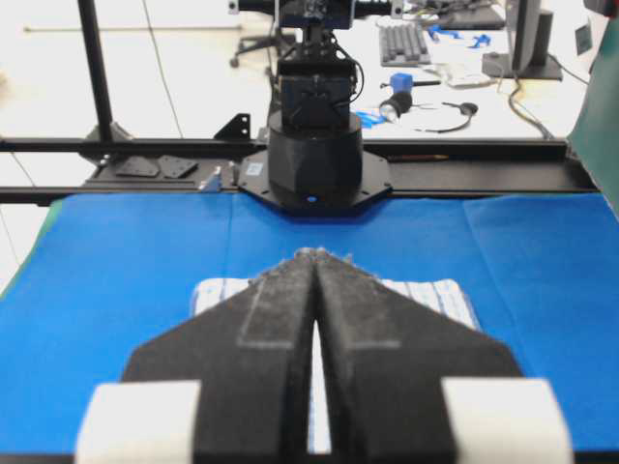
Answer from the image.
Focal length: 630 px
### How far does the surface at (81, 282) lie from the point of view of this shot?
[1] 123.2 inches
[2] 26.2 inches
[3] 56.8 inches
2

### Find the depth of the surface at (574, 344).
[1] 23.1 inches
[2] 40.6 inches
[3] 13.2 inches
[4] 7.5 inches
1

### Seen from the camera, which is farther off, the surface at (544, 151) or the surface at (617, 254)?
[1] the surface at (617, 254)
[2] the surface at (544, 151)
2

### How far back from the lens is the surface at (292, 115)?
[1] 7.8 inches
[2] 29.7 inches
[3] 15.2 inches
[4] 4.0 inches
2

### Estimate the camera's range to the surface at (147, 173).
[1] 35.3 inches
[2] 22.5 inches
1

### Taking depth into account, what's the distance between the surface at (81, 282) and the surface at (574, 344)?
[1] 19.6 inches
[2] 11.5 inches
1

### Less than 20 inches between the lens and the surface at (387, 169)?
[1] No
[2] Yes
1

